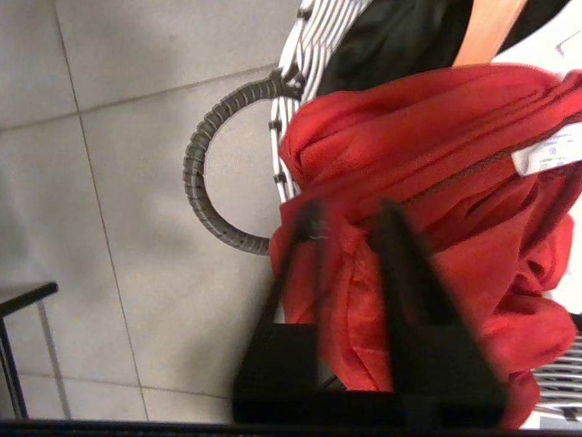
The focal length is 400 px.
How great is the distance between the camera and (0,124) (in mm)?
956

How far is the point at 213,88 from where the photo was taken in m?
0.71

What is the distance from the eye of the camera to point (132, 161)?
0.82 metres

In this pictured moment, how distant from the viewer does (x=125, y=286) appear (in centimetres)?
89.4

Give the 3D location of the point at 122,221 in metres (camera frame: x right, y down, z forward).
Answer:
(-0.356, 0.007, 0.862)

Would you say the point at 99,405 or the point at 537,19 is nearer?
the point at 537,19

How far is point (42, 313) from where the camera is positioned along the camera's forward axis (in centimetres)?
103.8

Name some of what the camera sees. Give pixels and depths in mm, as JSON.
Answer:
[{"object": "shirt", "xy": [439, 181], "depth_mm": 175}, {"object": "basket", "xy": [287, 96], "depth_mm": 289}]

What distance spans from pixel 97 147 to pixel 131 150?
9.2 centimetres

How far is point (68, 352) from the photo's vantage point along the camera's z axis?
102.5cm

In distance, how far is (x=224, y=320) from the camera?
79.2cm

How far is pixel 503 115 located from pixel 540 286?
106mm

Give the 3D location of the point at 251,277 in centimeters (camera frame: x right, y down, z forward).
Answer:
(-7.3, 11.0, 74.7)

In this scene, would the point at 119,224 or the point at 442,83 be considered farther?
the point at 119,224

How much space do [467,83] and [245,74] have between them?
1.798 ft

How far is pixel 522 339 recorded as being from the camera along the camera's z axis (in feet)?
0.65

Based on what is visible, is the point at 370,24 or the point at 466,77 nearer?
the point at 466,77

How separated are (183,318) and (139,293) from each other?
12.2cm
